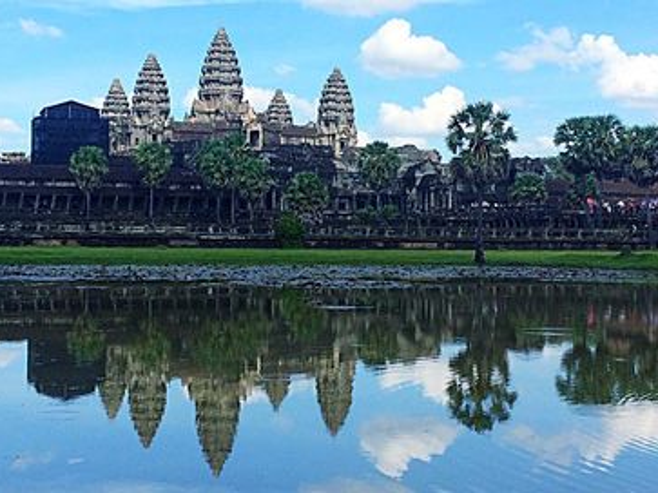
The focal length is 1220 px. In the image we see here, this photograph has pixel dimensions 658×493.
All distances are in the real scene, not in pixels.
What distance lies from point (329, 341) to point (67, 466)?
1368cm

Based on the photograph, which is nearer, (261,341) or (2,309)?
(261,341)

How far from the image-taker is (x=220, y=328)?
29.0 metres

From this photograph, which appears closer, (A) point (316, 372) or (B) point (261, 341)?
(A) point (316, 372)

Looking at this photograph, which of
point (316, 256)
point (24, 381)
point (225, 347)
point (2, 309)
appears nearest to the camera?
point (24, 381)

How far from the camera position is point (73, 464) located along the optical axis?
13.4m

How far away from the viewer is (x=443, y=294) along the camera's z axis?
4356 centimetres

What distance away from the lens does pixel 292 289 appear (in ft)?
147

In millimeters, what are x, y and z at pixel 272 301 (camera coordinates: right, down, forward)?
(-1761, 1731, 38116)

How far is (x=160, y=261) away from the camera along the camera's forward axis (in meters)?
63.8

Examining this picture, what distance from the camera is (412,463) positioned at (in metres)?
14.0

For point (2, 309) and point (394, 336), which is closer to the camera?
point (394, 336)

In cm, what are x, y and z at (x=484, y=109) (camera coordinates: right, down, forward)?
(964, -848, 7600)

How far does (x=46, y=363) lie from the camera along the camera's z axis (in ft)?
73.1

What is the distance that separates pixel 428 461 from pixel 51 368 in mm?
9559

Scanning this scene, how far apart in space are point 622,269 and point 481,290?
68.5 ft

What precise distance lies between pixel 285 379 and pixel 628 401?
561 centimetres

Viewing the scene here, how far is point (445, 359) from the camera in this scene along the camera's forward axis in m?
24.2

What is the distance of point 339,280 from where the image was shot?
2036 inches

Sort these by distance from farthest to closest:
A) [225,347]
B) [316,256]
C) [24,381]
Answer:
[316,256] → [225,347] → [24,381]

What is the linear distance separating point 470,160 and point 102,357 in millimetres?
55547

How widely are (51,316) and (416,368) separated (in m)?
12.8

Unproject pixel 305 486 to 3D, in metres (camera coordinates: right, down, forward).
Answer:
(-0.25, 2.51, 12.76)
